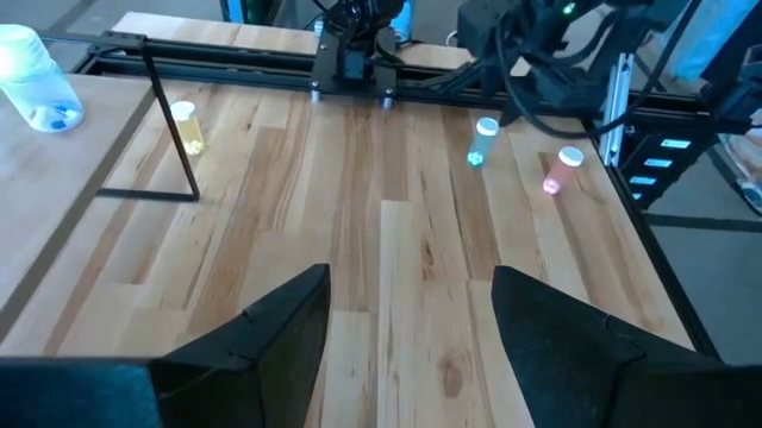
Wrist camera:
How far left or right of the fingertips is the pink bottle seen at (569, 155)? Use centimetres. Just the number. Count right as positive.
21.0
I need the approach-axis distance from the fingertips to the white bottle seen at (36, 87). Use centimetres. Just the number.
16.4
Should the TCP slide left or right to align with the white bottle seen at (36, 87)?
left
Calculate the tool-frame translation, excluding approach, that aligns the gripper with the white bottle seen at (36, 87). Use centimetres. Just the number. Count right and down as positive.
-23.6, -5.0
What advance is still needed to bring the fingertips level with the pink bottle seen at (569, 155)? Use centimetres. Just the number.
35.9
